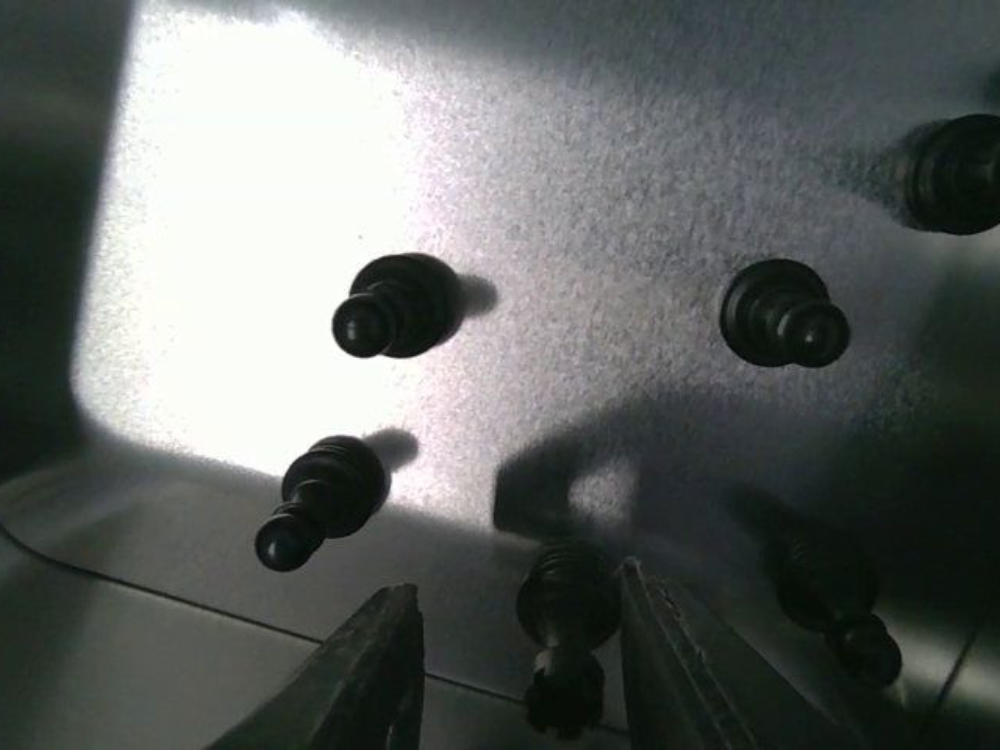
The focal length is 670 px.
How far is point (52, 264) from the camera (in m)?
0.112
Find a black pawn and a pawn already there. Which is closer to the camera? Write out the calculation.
Black pawn: at (989, 167), depth ≈ 8.0 cm
Pawn already there: at (336, 477), depth ≈ 10.7 cm
Compare the depths: 8.0 < 10.7
Answer: black pawn
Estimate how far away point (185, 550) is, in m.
0.123
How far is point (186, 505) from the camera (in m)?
0.121
